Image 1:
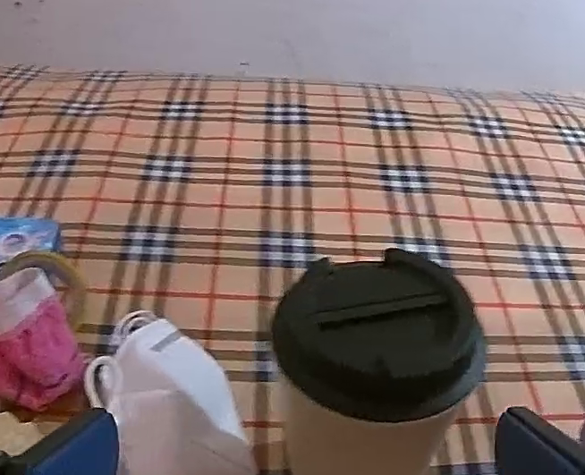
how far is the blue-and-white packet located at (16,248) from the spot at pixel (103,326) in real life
77 millimetres

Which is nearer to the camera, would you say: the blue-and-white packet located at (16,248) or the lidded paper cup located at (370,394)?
the lidded paper cup

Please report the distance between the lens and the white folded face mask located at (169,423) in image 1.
290 millimetres

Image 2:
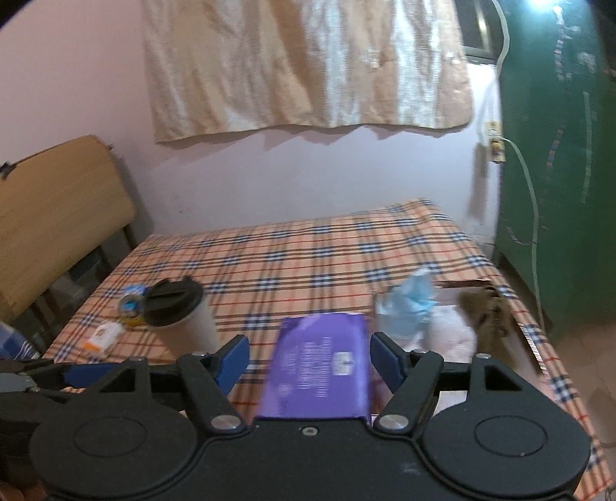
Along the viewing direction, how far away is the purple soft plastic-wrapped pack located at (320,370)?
241 millimetres

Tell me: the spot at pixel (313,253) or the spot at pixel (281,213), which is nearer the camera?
the spot at pixel (313,253)

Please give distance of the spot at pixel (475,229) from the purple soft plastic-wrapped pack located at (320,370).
1144 millimetres

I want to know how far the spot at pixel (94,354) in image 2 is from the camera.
363 millimetres

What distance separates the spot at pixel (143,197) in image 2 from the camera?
1147 millimetres

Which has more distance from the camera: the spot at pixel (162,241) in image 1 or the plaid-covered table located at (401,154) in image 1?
the plaid-covered table located at (401,154) in image 1

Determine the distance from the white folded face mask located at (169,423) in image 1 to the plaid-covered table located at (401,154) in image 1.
347 millimetres

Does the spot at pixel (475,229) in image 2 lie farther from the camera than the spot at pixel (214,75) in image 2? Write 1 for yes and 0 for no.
1

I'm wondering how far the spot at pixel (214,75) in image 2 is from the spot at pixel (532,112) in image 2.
1114 millimetres

